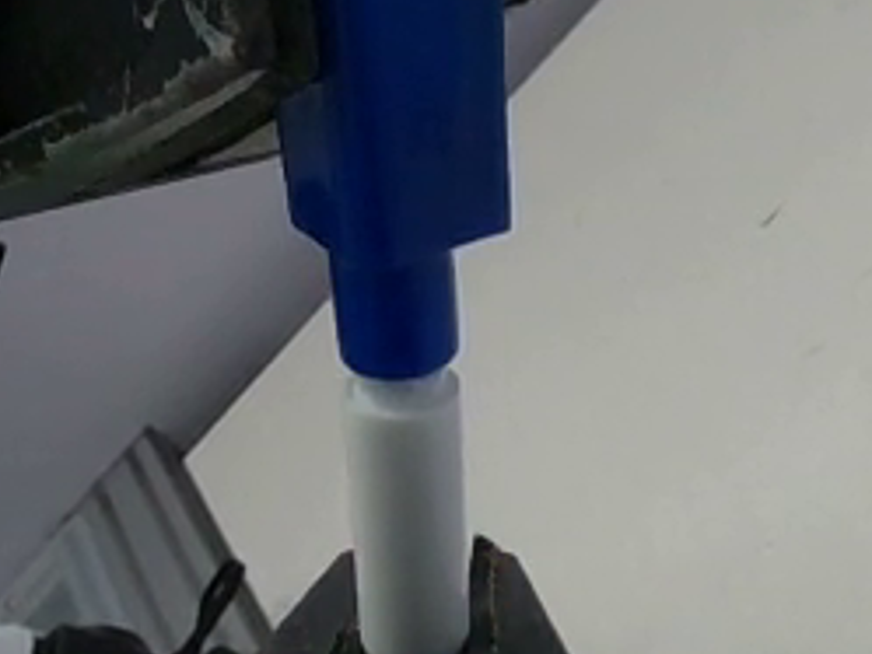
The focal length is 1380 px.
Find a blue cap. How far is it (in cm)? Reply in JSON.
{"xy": [397, 141], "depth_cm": 8.7}
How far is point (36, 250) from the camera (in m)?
0.756
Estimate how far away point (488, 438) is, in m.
0.668
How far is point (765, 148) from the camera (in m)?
0.649
